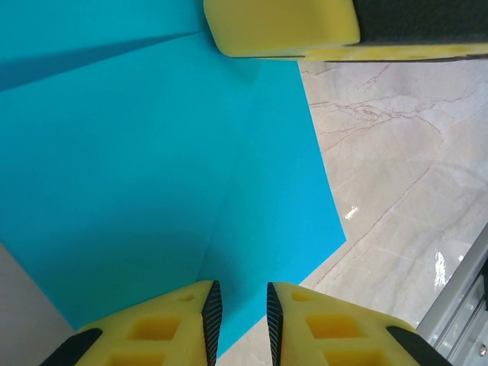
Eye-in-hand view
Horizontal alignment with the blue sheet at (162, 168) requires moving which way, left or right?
left

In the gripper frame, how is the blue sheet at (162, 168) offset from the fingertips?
21 mm to the left, 41 mm up, 5 mm forward

